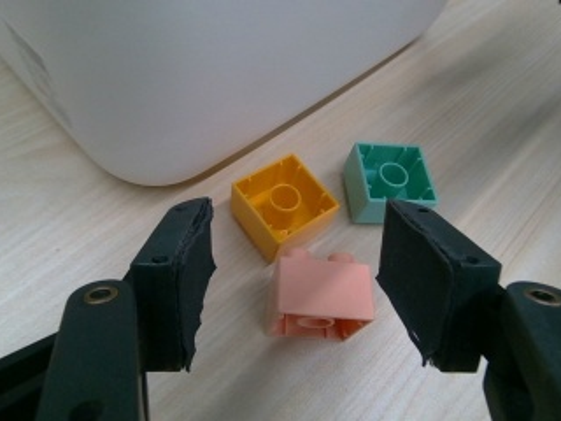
Q1. left or right: which way does the pink block located at x=321, y=293 go to reach the bin located at x=202, y=79?
A1. left

Q2. In the image, should the bin located at x=202, y=79 move up or down to reach the orange-yellow block located at x=284, y=204?
A2. down

Q3. If the bin located at x=202, y=79 is your reference, is the pink block located at x=321, y=293 up or down in this image?
A3. down

Q4. Would you say the pink block located at x=321, y=293 is narrower than 1.5cm? Write 1 for yes and 0 for no.
A4. 0

